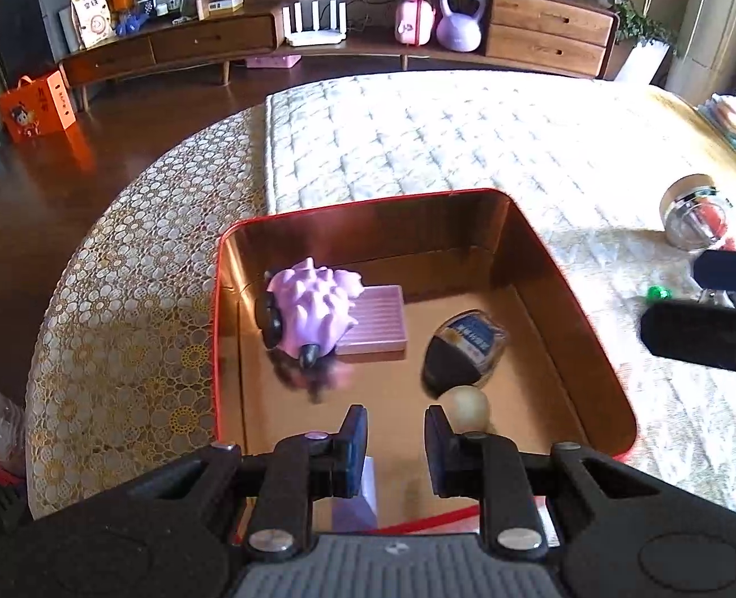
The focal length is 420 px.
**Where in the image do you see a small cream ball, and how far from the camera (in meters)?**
(469, 404), 0.201 meters

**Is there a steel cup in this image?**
No

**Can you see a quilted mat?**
Yes

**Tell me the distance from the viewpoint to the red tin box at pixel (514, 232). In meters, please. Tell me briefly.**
Estimated at 0.254 meters.

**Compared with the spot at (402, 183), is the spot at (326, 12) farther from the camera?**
Yes

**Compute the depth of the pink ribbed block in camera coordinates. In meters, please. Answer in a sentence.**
The camera is 0.249 meters from the pink ribbed block.

